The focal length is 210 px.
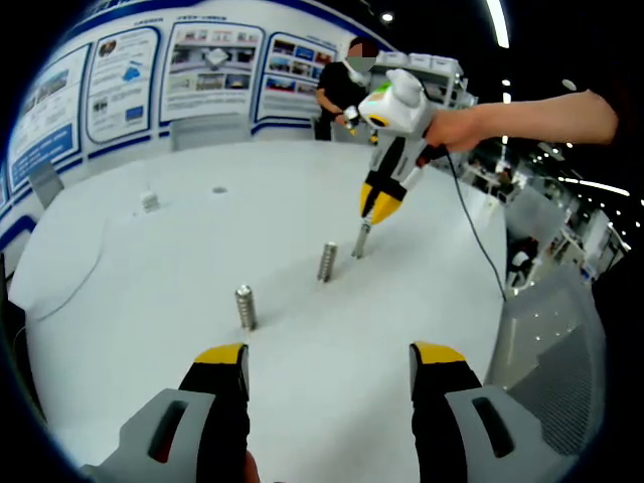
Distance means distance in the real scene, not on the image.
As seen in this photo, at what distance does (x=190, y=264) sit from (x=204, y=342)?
0.12m

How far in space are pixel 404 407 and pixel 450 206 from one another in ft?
2.32

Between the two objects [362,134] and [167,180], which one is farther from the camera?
[362,134]

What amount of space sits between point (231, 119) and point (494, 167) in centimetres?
569.1

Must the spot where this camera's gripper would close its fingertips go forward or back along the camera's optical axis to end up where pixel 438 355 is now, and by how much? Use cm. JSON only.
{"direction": "back", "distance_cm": 3.3}

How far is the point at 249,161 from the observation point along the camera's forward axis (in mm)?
649

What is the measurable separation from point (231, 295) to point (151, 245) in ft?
0.59

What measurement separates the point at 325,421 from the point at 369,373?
0.215 ft

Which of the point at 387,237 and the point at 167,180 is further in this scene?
the point at 167,180

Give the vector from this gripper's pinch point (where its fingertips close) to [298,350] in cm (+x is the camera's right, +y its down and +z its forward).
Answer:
(-3.0, 4.3, 7.4)

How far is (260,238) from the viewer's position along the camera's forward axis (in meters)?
0.32

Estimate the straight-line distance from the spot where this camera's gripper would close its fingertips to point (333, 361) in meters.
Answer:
0.09

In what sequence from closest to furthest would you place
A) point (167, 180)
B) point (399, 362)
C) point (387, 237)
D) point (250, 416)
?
1. point (250, 416)
2. point (399, 362)
3. point (387, 237)
4. point (167, 180)

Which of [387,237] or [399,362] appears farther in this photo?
[387,237]

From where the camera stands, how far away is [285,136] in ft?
7.29

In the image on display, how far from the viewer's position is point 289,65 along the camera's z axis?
65.54 inches

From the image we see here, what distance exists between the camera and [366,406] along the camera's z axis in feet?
0.49

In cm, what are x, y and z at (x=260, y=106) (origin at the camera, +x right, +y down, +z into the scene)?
(-68.3, -145.2, 179.6)

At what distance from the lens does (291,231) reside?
35.2 centimetres

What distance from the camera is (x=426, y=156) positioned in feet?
0.74

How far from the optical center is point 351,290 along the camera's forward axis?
0.27 m

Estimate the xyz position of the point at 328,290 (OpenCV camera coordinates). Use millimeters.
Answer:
(3, 55, 263)

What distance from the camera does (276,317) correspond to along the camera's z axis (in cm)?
21.6

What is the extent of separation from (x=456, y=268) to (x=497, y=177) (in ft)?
17.89

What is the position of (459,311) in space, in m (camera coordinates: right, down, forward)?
(0.200, 0.098, 0.265)

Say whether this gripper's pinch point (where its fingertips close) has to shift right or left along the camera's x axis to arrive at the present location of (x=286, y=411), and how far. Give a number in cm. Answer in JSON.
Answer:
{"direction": "left", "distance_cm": 3.7}

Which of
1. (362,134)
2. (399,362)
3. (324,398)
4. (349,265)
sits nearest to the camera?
(324,398)
